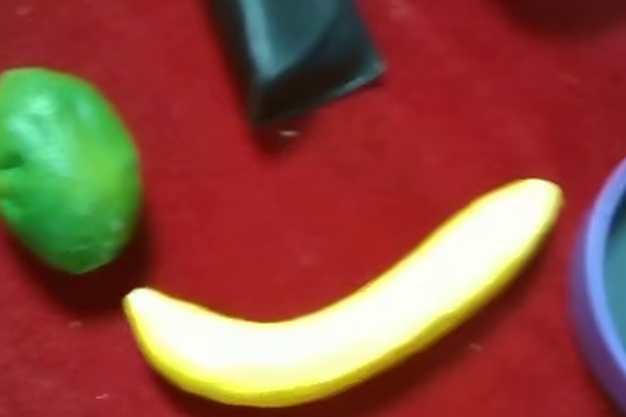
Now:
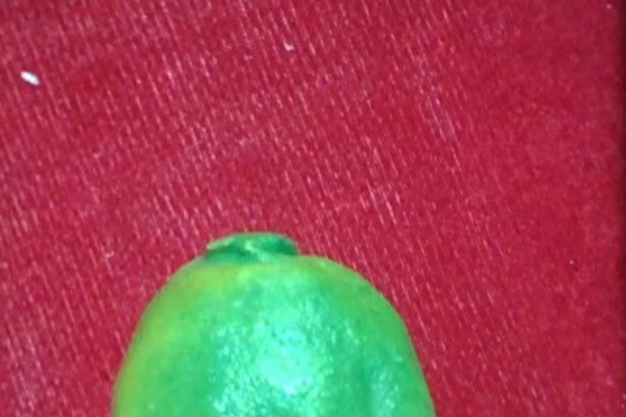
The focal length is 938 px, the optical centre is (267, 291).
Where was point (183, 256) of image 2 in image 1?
hidden
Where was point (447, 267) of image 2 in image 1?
[137, 92]
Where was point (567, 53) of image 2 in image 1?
out of view
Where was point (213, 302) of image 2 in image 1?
out of view
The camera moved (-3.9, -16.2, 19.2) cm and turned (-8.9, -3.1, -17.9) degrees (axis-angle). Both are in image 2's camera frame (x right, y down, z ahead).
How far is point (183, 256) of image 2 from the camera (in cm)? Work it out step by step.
Match in image 1: hidden, so can't triangulate
Depth by eye: about 22.2 cm
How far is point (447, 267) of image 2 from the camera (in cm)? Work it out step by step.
Match in image 1: (137, 92)
Lens distortion: small
Without the rotation = (137, 92) rotated by (8.9, 3.1, 17.9) degrees = (276, -88)
Disparity in y = -88 - 267 = -355 px
Pixels from centre = -88 - 291 = -379 px
Depth = (focal length * move down - pixels from centre * move ahead) / disparity = (938 * (-16.2) - (-379) * 19.2) / (-355) = (-15195.6 - (-7276.8)) / (-355) = -7918.8 / (-355) = 22.3 cm
